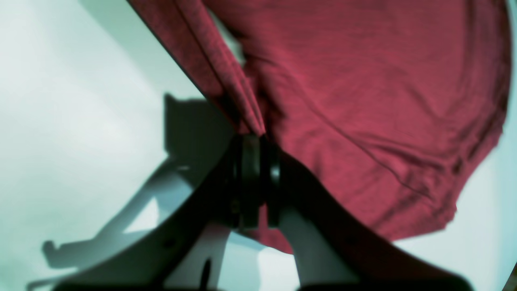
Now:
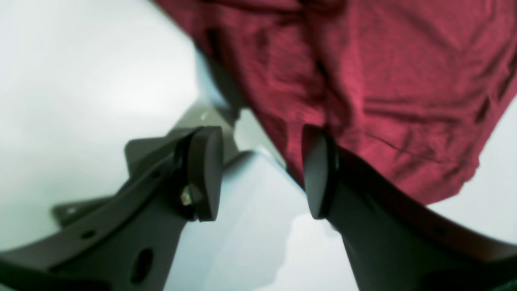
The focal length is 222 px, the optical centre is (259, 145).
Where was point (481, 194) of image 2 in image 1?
[461, 218]
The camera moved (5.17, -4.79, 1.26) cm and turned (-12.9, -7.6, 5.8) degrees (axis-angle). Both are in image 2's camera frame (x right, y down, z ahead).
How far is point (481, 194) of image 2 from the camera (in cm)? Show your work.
Match in image 1: (461, 218)
Lens distortion: small
With the camera's turn undone = (461, 218) rotated by (12.9, 7.6, -5.8) degrees = (517, 148)
Shift in y = 148 - 194 = -46 px
Pixels from centre = 148 - 145 = 3 px
Depth = (focal length × move down - pixels from centre × move ahead) / shift = (222 × (-4.79) - 3 × 1.26) / (-46) = (-1063.38 - 3.78) / (-46) = -1067.16 / (-46) = 23.2 cm
